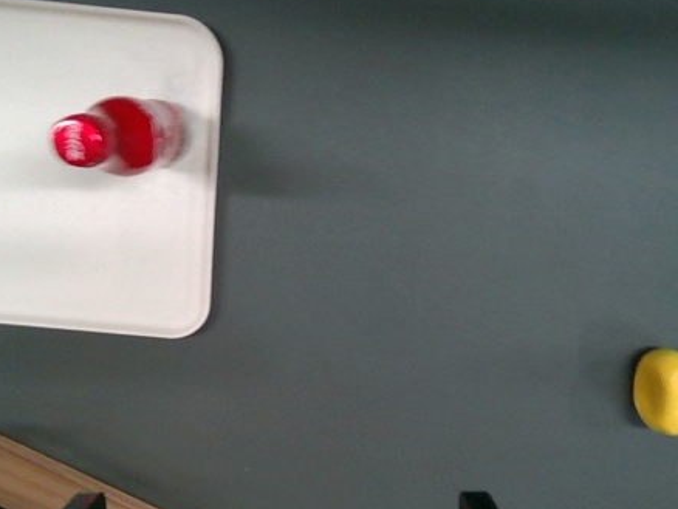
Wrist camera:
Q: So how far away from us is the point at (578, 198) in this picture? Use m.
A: Somewhere near 0.532 metres.
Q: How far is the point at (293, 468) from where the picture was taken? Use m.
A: It's 0.571 metres away.
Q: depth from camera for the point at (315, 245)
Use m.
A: The point at (315, 245) sits about 0.526 metres away.
